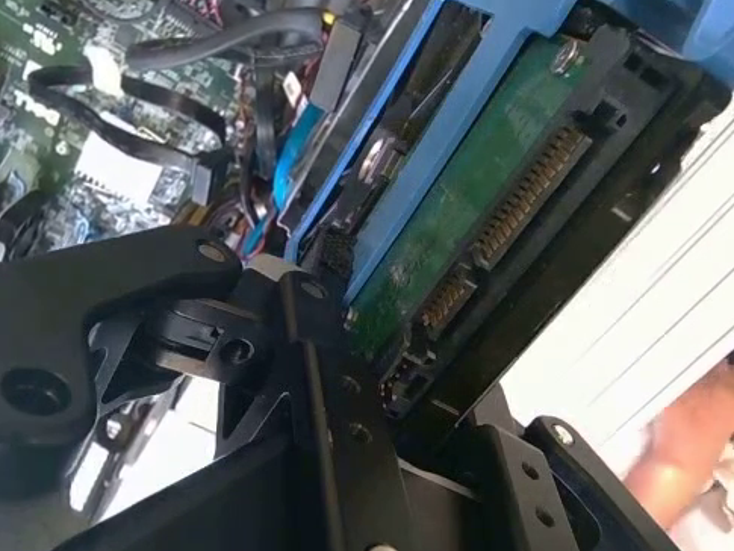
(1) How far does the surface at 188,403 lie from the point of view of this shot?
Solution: 26.7 cm.
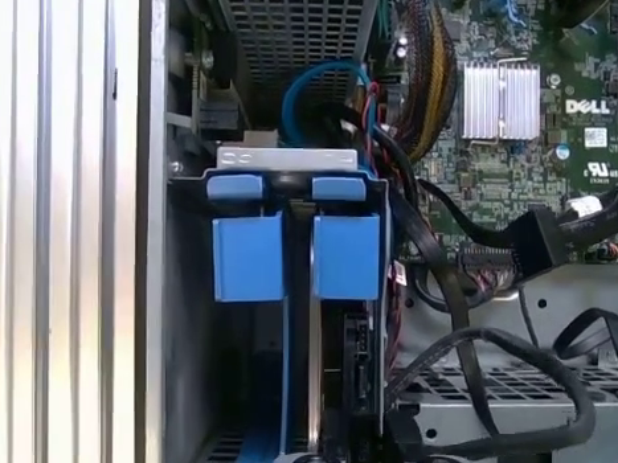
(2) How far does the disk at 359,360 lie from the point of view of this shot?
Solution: 16.7 cm.
